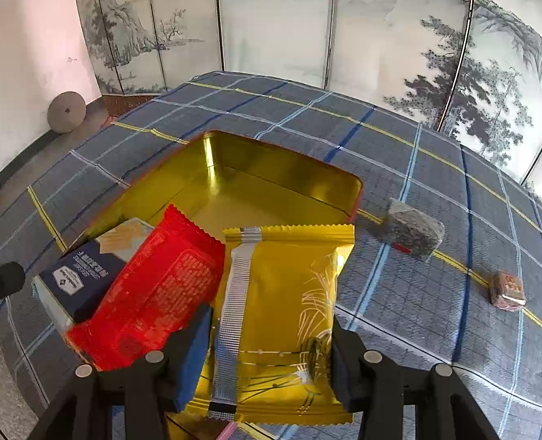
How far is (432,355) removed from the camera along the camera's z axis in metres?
0.148

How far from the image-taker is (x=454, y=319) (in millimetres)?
167

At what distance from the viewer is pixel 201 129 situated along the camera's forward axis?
0.363 m

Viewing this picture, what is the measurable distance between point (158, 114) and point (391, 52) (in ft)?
2.672

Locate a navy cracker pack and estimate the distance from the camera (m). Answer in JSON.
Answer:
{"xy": [81, 274], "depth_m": 0.133}

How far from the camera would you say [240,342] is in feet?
0.307

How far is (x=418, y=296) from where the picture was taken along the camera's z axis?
0.185 m

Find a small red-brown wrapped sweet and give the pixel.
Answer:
(507, 290)

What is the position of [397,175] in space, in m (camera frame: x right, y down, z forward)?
(0.168, -0.063, 0.300)

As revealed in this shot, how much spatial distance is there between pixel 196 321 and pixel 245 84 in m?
0.552

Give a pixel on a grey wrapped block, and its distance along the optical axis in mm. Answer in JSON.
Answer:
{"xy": [414, 229], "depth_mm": 193}

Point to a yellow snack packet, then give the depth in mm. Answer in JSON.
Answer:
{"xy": [288, 311], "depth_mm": 98}

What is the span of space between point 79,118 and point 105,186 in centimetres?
269.3

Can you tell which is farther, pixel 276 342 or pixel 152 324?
pixel 152 324

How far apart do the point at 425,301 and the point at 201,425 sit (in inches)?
8.01

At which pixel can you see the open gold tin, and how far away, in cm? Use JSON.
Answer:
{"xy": [267, 165], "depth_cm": 25.5}

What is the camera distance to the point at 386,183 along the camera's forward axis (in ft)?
0.936

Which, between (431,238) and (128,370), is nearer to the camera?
(128,370)

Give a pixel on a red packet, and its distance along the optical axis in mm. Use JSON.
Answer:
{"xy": [162, 282], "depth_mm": 122}

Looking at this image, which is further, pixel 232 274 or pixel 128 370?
pixel 232 274

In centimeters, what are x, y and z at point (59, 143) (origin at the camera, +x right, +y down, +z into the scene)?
(-208.5, -82.9, 174.5)

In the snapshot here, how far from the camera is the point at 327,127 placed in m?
0.375

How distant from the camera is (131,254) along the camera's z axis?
0.162 meters
